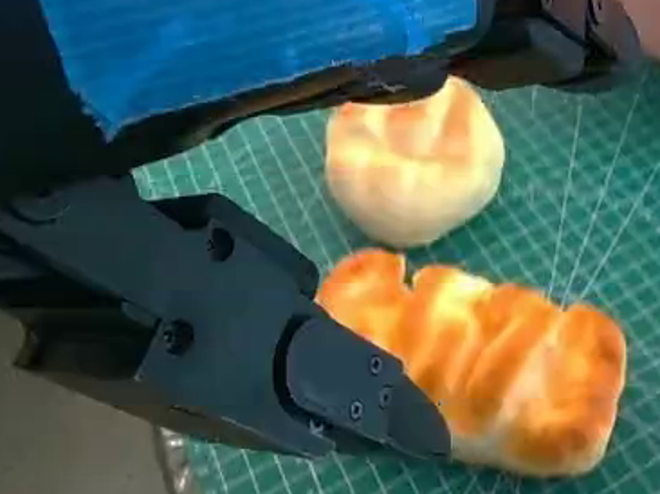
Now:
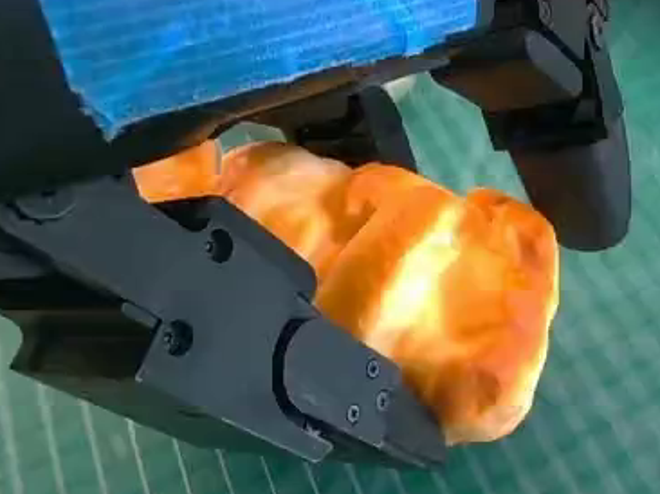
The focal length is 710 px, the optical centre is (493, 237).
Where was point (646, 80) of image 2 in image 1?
out of view
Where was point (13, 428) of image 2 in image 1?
[227, 489]
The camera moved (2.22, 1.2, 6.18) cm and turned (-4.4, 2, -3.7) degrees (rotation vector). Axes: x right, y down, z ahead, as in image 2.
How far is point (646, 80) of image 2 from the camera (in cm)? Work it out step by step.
In image 1: out of view, so can't triangulate
Depth ≈ 26.1 cm
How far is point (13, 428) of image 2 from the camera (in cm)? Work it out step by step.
In image 1: (227, 489)
Lens distortion: too large to triangulate
Depth ≈ 19.0 cm
